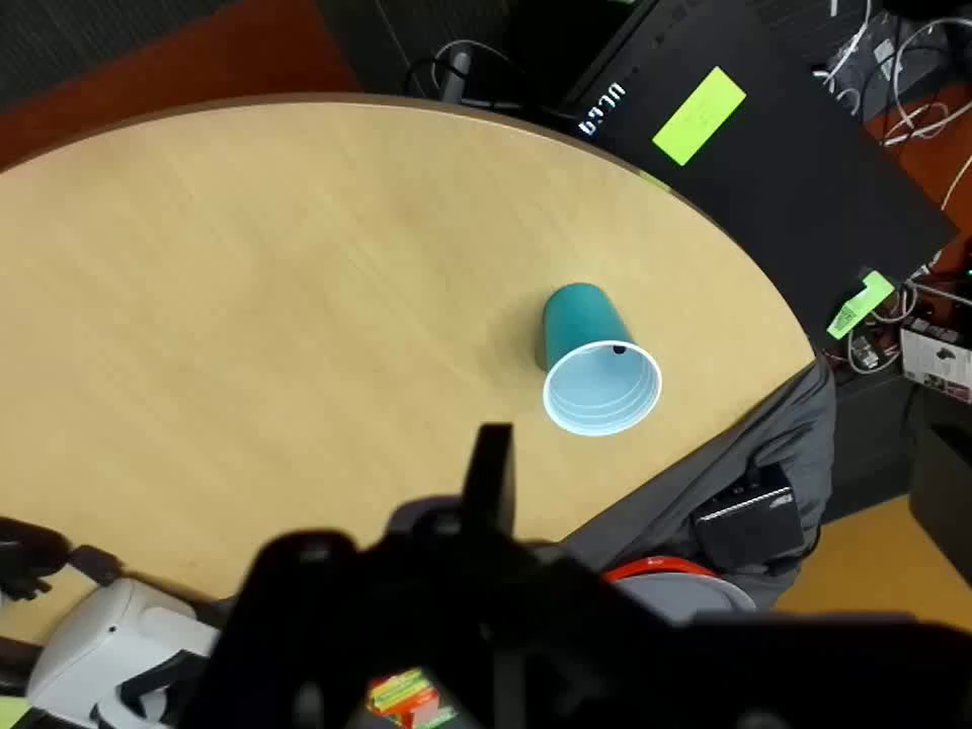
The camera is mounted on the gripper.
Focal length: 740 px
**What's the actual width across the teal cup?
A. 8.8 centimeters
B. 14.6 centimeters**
A

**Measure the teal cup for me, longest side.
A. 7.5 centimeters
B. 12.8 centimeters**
B

